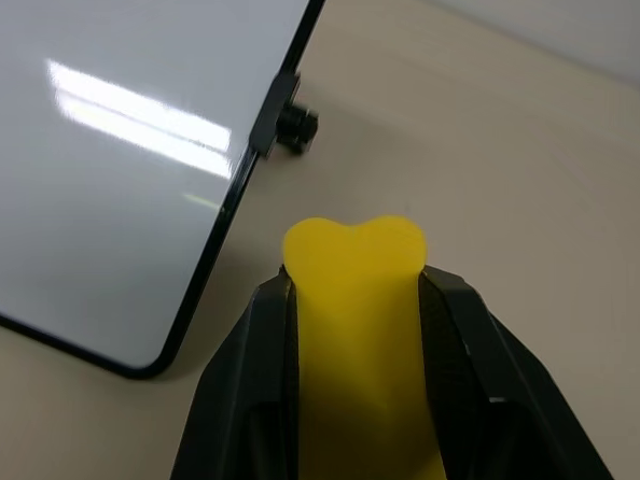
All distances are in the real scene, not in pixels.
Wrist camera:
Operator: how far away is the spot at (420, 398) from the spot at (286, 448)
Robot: 1.4 inches.
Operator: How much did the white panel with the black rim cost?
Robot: I can't tell from the photo.
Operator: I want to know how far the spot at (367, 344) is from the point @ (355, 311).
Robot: 0.3 inches.
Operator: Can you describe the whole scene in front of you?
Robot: Your black gripper fingers are at the bottom of the view, with a bright yellow object between them whose top edge has two rounded bumps. At the upper left is a glossy white panel with a black rim, a dark knob-like fitting on its side and a bright light reflection on its face. The rest of the background is a plain beige surface, with a paler area in the top right corner.
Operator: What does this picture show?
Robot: A smooth yellow object sits between your dark gripper fingers, with part of a black-edged whiteboard-like panel and a plain beige surface beyond it.
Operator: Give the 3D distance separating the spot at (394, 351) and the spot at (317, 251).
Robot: 1.1 inches.
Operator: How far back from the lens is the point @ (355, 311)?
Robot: 3.5 inches.
